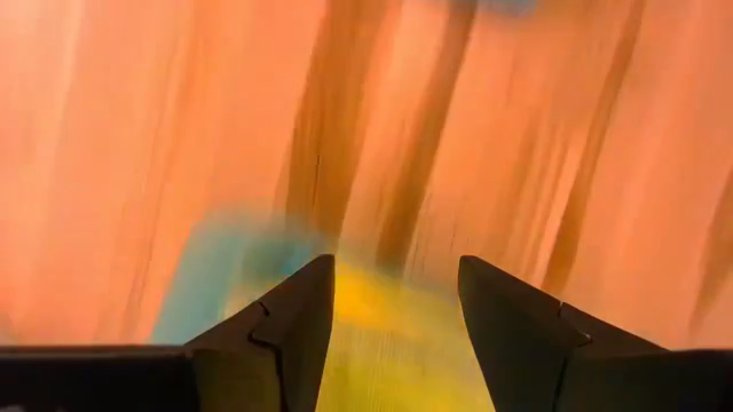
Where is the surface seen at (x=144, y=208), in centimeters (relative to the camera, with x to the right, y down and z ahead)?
(-13.7, 0.0, 22.5)

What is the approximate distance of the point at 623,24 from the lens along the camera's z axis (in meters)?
0.225

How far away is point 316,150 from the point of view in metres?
0.226

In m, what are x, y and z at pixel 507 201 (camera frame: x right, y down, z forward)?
(0.087, -0.005, 0.232)

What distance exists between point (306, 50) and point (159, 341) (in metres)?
0.202

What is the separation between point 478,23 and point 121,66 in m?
0.215

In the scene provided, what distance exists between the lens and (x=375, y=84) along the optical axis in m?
0.224

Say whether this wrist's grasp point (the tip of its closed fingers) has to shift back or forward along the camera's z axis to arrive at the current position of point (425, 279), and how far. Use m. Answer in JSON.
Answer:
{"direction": "forward", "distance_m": 0.124}

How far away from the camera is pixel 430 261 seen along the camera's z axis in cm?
23.3

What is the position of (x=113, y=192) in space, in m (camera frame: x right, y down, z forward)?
(-0.155, -0.010, 0.224)

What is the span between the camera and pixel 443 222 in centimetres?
23.1

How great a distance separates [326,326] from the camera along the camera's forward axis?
96 millimetres

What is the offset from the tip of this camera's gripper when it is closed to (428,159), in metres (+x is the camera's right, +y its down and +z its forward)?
(0.027, -0.050, 0.119)

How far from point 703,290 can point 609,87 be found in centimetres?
14.6

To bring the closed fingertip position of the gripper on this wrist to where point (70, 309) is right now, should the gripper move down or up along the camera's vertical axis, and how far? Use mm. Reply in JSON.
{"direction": "down", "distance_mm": 43}

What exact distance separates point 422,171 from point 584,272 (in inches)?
4.88

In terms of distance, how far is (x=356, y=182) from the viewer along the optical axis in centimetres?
22.8

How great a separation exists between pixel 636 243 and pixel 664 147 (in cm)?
6.3

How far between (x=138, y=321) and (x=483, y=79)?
0.261 metres

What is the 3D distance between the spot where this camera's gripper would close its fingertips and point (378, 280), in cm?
12.6

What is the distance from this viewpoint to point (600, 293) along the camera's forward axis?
0.780ft

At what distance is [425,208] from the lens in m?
0.231
